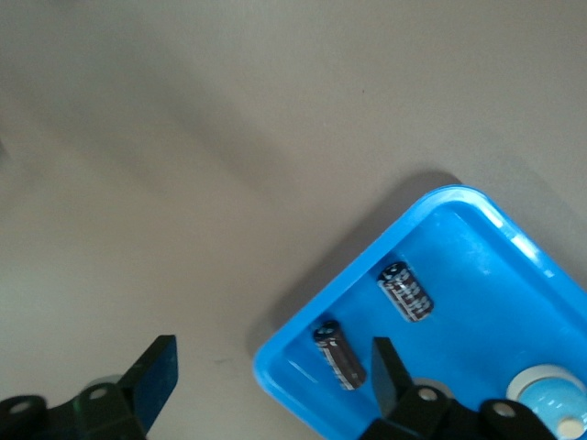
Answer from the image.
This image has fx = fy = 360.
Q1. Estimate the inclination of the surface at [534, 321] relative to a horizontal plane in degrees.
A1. 2°

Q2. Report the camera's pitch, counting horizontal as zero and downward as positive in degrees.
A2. 72°

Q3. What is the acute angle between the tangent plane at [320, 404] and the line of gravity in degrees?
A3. 24°

